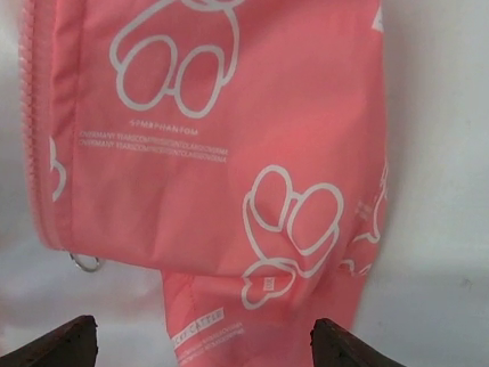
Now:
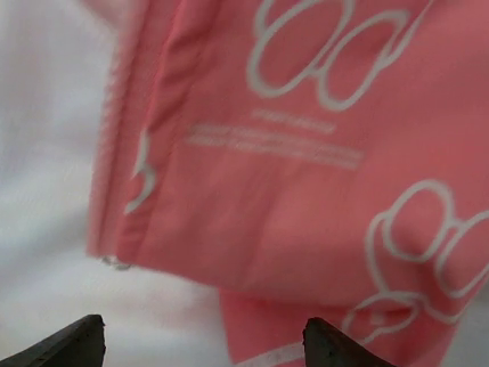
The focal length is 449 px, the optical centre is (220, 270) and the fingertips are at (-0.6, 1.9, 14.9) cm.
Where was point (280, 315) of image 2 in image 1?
[198, 289]
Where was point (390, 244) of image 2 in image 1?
[258, 218]
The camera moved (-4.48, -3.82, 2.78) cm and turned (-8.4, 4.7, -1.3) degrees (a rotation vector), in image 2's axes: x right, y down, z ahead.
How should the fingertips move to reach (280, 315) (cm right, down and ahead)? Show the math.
In image 1: (198, 289)
Lens distortion: small
Corrected for the turn = (198, 289) rotated by (8.4, -4.7, 1.3) degrees = (161, 222)
Shift in x = 161 - 280 = -119 px
Pixels from centre = 161 - 220 = -59 px
Depth = (focal length · move right - pixels from centre · move ahead) / shift = (449 · (-4.48) - (-59) · 2.78) / (-119) = (-2011.52 - (-164.02)) / (-119) = -1847.5 / (-119) = 15.5 cm
Right of the camera = (x - centre x) · depth / focal length = (280 - 220) · 15.5 / 449 = 2.1 cm
Down from the camera = (y - centre y) · depth / focal length = (315 - 270) · 15.5 / 449 = 1.6 cm
From the fingertips = (right, down, depth) - fingertips = (2.1, 1.6, 15.5) - (-0.6, 1.9, 14.9) = (2.7, -0.3, 0.6) cm
Between the fingers? maybe
